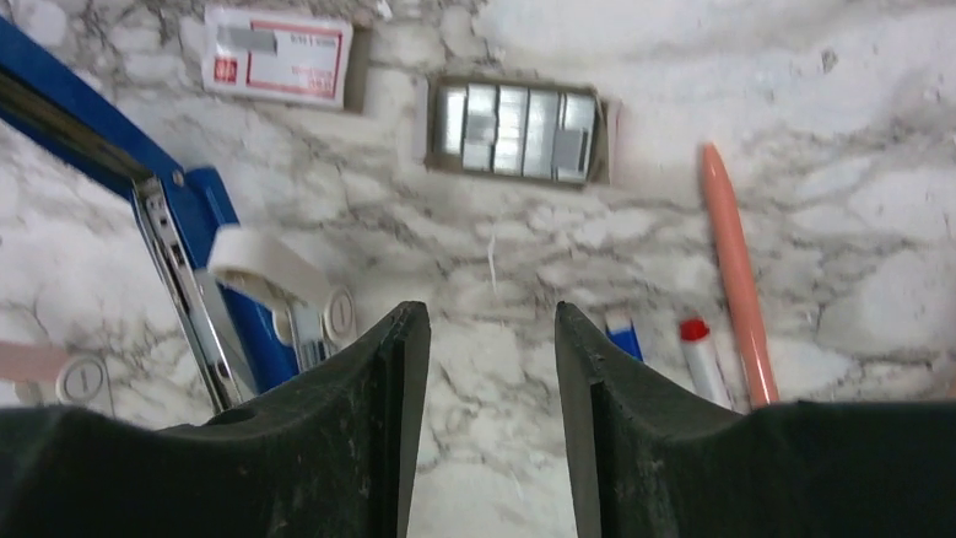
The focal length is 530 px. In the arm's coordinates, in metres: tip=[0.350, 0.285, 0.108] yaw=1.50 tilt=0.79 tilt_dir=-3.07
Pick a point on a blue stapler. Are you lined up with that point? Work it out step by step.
Blue stapler: pixel (41, 98)
Where the gripper would land if lowered straight down: (528, 268)
Offset right in the image: about -0.165 m
Offset up in the image: about 0.069 m
Image right, in the arm's axes = (cos(yaw), sin(yaw)) = (cos(1.50), sin(1.50)) = (0.071, 0.997)
Image up, in the arm's axes = (-sin(yaw), cos(yaw)) = (-0.997, 0.071)
Move = offset right * image right + offset up * image up = -0.165 * (0.071, 0.997) + 0.069 * (-0.997, 0.071) = (-0.081, -0.160) m
Target = tip + move = (0.350, 0.285) + (-0.081, -0.160) = (0.269, 0.125) m
Distance to move = sqrt((-0.081)^2 + (-0.160)^2) = 0.179 m
Lined up (within 0.02 m)? 0.179 >= 0.02, so no
